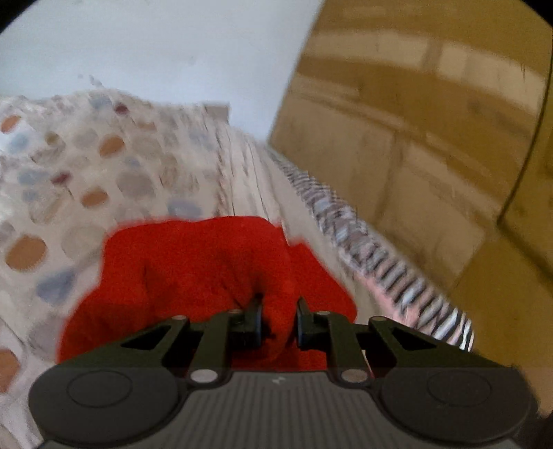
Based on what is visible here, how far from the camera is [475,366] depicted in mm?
50

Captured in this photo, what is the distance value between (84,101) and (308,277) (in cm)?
65.2

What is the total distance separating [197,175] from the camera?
493 mm

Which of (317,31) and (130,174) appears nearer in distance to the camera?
(130,174)

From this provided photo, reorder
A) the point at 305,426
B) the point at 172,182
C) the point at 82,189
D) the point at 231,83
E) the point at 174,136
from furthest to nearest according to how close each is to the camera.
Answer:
the point at 231,83, the point at 174,136, the point at 172,182, the point at 82,189, the point at 305,426

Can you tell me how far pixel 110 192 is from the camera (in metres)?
0.335

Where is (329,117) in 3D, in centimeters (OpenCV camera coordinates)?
(23.2, -56.3, 107.5)

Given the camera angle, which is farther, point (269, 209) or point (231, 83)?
point (231, 83)

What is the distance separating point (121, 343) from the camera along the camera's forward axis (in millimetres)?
68

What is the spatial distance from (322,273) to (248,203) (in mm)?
235

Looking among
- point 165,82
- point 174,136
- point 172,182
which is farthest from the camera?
point 165,82

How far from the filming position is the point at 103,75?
89.1 cm

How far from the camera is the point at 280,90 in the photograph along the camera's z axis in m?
1.381

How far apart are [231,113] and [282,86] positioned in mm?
361

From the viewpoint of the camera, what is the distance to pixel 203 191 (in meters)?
0.464

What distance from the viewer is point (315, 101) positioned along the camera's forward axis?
1156 mm

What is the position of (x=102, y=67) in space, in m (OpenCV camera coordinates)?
(-0.923, -0.893, 0.859)

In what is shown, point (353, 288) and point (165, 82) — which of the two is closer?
point (353, 288)

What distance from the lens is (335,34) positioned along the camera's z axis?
999mm

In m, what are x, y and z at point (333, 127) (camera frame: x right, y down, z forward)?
(0.240, -0.504, 1.057)

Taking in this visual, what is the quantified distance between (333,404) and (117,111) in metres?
0.685

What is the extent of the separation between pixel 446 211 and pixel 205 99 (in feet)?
4.255

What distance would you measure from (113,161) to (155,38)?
1086mm
